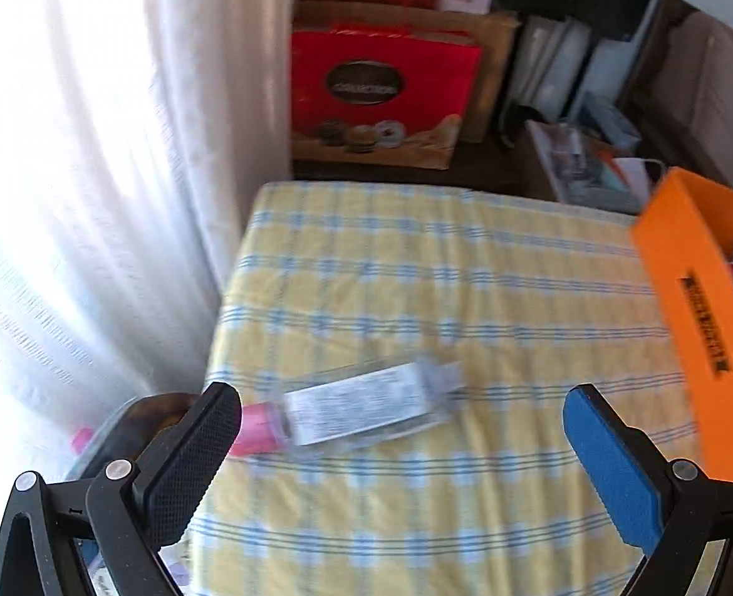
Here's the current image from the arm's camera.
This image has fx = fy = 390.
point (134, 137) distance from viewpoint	23.0cm
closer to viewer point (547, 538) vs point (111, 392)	point (547, 538)
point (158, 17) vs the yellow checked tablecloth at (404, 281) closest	point (158, 17)
